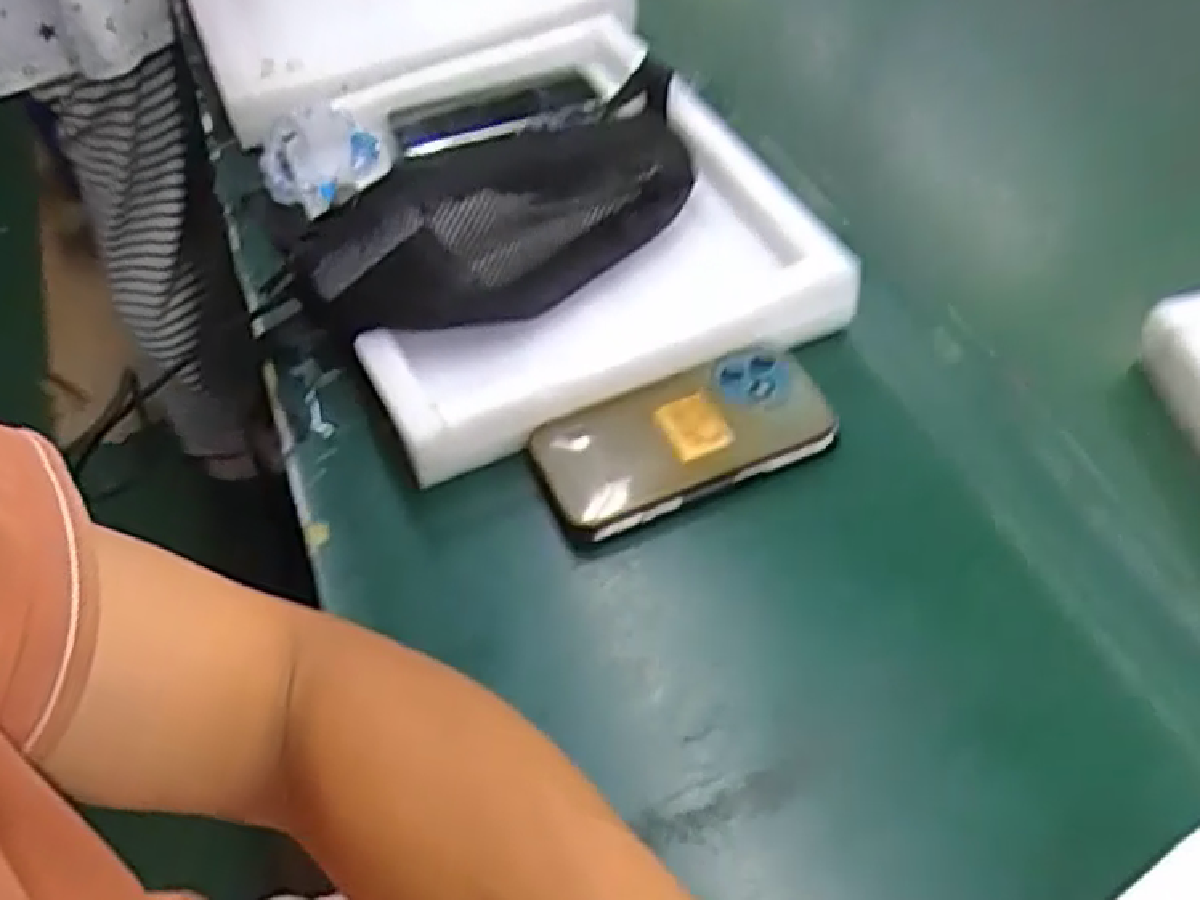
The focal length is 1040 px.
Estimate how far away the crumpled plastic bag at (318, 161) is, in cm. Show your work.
Edges: (265, 186), (383, 120)
True size parallel to the image plane ≈ 9.9 cm
Size in pixels = √((383 − 265)² + (186 − 120)²) = 135 px
Depth = focal length × true size / size in pixels = 1040 × 9.9 / 135 = 76.3 cm
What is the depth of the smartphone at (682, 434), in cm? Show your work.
Edges: (548, 494), (818, 386)
True size parallel to the image plane ≈ 16.1 cm
Size in pixels = √((818 − 548)² + (494 − 386)²) = 291 px
Depth = focal length × true size / size in pixels = 1040 × 16.1 / 291 = 57.5 cm
